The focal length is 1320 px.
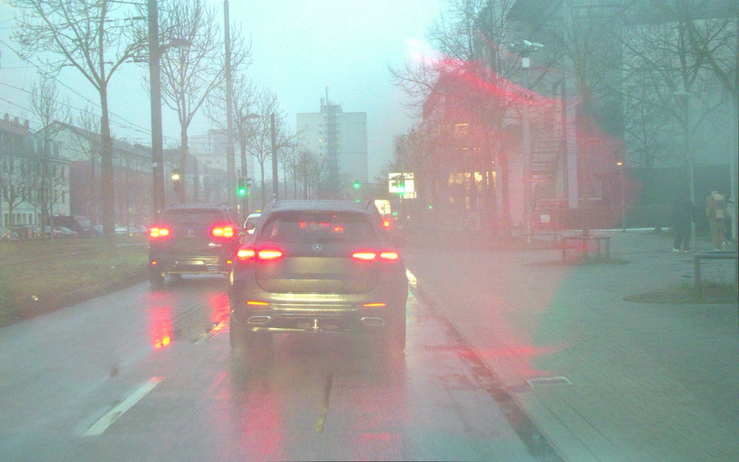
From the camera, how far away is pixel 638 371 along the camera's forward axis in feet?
38.8

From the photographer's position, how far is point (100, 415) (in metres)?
9.78

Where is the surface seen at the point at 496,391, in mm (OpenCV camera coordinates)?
(1251, 1589, 12753)

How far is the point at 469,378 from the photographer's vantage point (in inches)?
503

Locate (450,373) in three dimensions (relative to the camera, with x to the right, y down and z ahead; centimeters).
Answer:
(81, 142, 1284)

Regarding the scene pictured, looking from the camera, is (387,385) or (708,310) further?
(708,310)

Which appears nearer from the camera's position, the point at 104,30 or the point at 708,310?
the point at 708,310

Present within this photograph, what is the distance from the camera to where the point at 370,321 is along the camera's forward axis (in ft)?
42.4

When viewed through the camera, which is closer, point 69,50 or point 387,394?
point 387,394

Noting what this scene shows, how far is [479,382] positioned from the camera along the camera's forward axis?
12757 millimetres

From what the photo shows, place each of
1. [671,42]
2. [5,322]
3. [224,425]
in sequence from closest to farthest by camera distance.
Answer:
[224,425] → [5,322] → [671,42]

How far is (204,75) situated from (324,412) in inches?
1335

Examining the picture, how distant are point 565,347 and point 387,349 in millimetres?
2217

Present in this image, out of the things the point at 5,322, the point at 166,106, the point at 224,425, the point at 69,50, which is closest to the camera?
the point at 224,425

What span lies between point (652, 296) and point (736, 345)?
6.77 metres

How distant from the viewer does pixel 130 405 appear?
1011 centimetres

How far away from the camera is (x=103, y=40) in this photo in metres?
34.2

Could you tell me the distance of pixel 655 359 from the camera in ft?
41.5

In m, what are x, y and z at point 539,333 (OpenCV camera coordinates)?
(2.05, 1.27, 15.67)

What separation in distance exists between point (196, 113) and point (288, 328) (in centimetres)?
3363

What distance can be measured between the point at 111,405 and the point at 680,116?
42.0 meters

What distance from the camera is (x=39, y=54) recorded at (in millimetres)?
31993

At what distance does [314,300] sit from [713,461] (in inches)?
227
